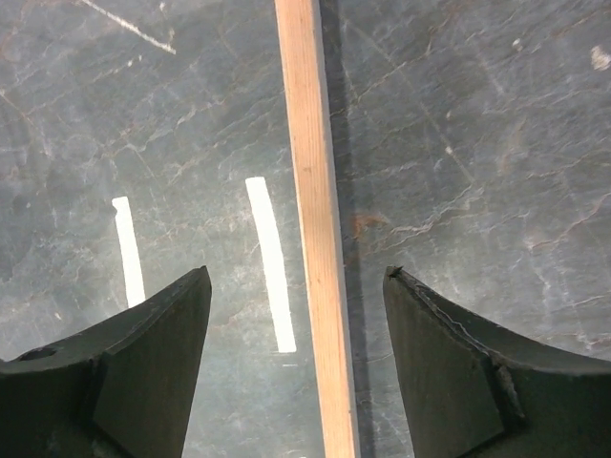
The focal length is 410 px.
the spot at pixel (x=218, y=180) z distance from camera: 23 centimetres
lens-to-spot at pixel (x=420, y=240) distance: 21 centimetres
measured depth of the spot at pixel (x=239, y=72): 21 centimetres
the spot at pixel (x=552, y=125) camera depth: 19 centimetres
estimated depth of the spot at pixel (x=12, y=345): 28 centimetres
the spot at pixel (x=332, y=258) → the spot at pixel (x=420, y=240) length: 5 centimetres
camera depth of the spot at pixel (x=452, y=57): 19 centimetres
